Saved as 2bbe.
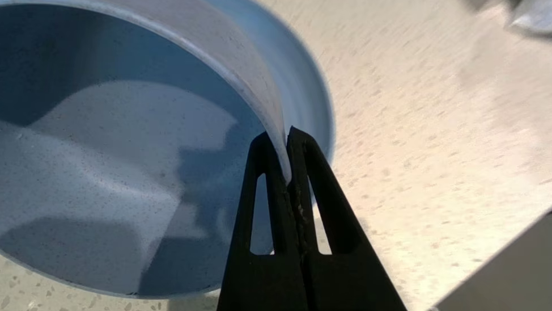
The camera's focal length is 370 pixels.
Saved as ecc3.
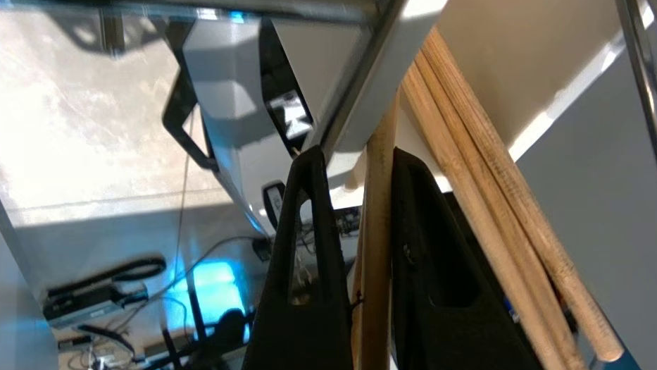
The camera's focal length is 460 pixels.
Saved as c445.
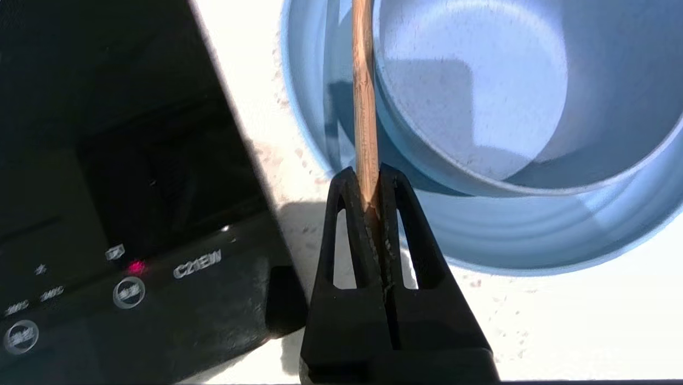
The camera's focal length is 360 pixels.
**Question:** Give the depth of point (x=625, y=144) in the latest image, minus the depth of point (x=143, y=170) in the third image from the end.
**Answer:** -5.1 cm

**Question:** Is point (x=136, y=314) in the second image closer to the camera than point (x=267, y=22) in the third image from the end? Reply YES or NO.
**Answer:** NO

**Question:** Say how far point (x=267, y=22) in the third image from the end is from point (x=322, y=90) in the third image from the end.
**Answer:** roughly 6.5 cm

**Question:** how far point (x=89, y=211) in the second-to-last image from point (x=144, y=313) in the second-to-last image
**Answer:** roughly 67.2 cm

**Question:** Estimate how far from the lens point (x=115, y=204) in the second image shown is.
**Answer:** roughly 106.8 cm

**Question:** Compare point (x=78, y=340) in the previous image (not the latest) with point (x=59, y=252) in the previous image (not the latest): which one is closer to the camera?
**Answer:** point (x=59, y=252) in the previous image (not the latest)

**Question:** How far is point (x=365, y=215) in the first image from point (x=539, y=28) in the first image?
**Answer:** roughly 27.5 cm

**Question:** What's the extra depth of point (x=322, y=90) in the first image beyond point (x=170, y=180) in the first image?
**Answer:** roughly 6.3 cm

